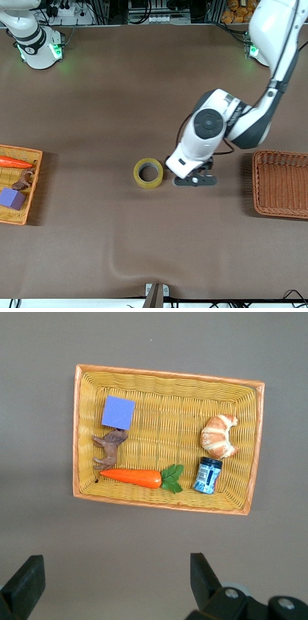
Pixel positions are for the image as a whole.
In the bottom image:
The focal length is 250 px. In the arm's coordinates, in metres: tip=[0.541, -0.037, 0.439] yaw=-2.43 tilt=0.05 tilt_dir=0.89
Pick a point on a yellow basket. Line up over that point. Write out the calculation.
Yellow basket: pixel (161, 374)
Where the gripper would land: (138, 469)
Offset right in the image: about 0.053 m
Offset up in the image: about 0.202 m
Image right, in the arm's axes = (cos(yaw), sin(yaw)) = (cos(-2.43), sin(-2.43)) = (-0.757, -0.653)
Image up, in the arm's axes = (-sin(yaw), cos(yaw)) = (0.653, -0.757)
Move = offset right * image right + offset up * image up = 0.053 * (-0.757, -0.653) + 0.202 * (0.653, -0.757) = (0.092, -0.188) m
Target = tip + move = (0.541, -0.037) + (0.092, -0.188) = (0.633, -0.225) m
Length of the move = sqrt(0.092^2 + (-0.188)^2) = 0.209 m
Already lined up (within 0.02 m)? 0.209 >= 0.02, so no
